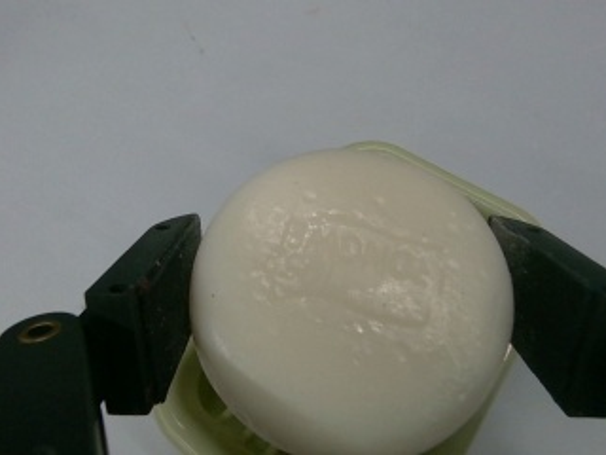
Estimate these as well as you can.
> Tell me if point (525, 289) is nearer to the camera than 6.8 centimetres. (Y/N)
N
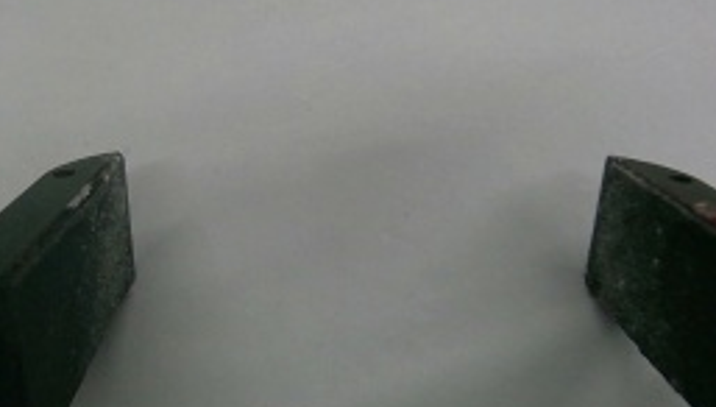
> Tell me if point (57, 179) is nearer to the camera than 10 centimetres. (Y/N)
Y
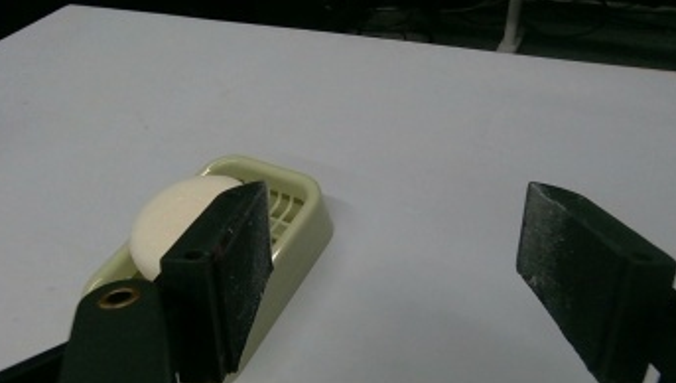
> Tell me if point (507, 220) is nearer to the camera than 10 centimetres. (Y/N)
N
